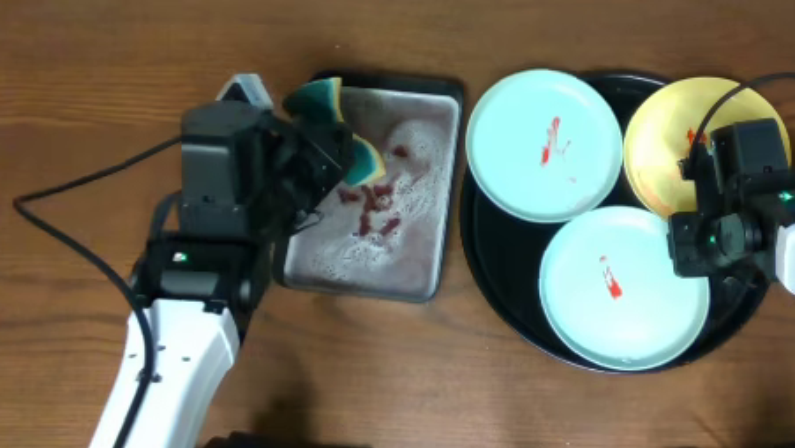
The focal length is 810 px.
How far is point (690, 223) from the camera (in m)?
0.81
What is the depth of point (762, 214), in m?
0.64
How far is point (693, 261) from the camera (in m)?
0.80
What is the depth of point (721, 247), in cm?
76.2
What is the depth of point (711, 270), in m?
0.80
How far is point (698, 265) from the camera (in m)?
0.80
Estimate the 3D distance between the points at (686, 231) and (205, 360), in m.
0.49
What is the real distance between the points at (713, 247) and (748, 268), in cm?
6.4
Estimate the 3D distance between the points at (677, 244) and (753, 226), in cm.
16.8
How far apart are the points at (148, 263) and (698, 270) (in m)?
0.52
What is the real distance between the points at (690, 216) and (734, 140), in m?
0.12
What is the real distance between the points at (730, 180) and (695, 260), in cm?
11.4
